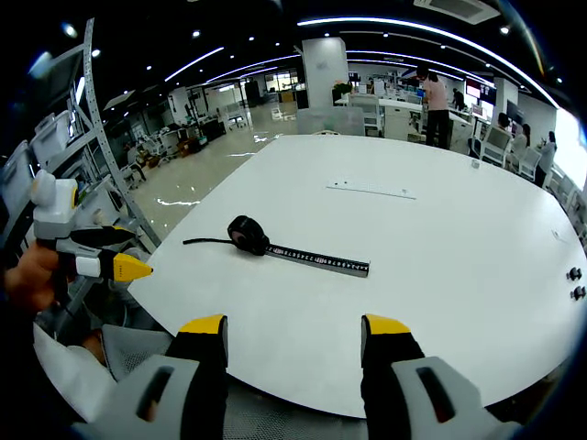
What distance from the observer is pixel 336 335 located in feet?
0.93

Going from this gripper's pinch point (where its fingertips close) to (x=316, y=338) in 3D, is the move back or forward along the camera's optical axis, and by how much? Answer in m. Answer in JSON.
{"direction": "forward", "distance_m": 0.158}

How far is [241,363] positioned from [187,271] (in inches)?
10.74

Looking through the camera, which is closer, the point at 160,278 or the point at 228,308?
the point at 228,308

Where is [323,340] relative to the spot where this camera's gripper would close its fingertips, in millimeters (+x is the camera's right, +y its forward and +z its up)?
(39, 154, -128)

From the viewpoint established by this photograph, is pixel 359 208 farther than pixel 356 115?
No

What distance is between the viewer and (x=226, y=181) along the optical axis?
2.512 feet

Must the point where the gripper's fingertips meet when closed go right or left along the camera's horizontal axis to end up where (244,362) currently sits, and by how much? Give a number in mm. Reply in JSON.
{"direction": "left", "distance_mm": 93}

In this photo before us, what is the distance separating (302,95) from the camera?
195.52 inches

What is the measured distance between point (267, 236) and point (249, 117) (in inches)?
235.10

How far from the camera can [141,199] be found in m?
2.75

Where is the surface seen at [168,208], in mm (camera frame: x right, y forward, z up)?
(-1834, 2320, 249)

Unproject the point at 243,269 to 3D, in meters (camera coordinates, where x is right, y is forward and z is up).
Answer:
(-0.120, 0.414, -0.096)

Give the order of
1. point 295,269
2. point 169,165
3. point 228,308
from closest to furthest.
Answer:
1. point 228,308
2. point 295,269
3. point 169,165

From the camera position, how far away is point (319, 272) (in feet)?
1.26

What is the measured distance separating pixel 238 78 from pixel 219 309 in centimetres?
688.6

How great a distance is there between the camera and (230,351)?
0.906 ft

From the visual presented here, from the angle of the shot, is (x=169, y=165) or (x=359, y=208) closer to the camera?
(x=359, y=208)

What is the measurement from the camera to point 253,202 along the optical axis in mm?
609

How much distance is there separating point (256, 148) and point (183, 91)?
12.969 feet

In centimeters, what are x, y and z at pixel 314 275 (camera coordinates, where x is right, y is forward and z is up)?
(3.4, 38.1, -9.9)

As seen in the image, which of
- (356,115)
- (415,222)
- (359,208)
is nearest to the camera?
(415,222)

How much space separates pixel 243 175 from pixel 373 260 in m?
0.62

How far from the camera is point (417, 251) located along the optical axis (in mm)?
380

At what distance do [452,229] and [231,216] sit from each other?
64.4 centimetres

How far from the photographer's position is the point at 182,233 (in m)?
0.54

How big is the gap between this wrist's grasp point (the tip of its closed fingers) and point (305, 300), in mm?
230
